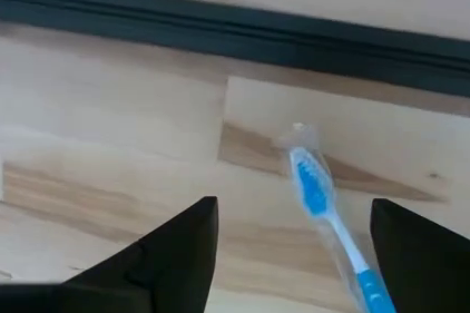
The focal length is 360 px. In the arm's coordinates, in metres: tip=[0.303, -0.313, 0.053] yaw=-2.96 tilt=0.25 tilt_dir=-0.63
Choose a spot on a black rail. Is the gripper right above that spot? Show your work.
Black rail: pixel (238, 32)
Going straight down, the gripper lands at: (306, 169)
Error right in the image: about -0.028 m
Error up in the image: about 0.059 m
Image right, in the arm's axes = (cos(yaw), sin(yaw)) = (cos(-2.96), sin(-2.96)) = (-0.984, -0.181)
Image up, in the arm's axes = (-sin(yaw), cos(yaw)) = (0.181, -0.984)
Move = error right * image right + error up * image up = -0.028 * (-0.984, -0.181) + 0.059 * (0.181, -0.984) = (0.038, -0.053) m
New position = tip + move = (0.303, -0.313) + (0.038, -0.053) = (0.341, -0.366) m
Distance to move = sqrt(0.038^2 + (-0.053)^2) = 0.065 m
Lined up (within 0.02 m)? 0.065 >= 0.02, so no
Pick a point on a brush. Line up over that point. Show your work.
Brush: pixel (333, 222)
Going straight down, the gripper lands at: (306, 169)
Error right in the image: about 0.014 m
Error up in the image: about -0.026 m
Image right, in the arm's axes = (cos(yaw), sin(yaw)) = (cos(-2.96), sin(-2.96)) = (-0.984, -0.181)
Image up, in the arm's axes = (-sin(yaw), cos(yaw)) = (0.181, -0.984)
Move = error right * image right + error up * image up = 0.014 * (-0.984, -0.181) + (-0.026) * (0.181, -0.984) = (-0.018, 0.023) m
New position = tip + move = (0.303, -0.313) + (-0.018, 0.023) = (0.285, -0.290) m
Distance to move = sqrt((-0.018)^2 + 0.023^2) = 0.029 m
Lined up already (within 0.02 m)? 0.029 >= 0.02, so no
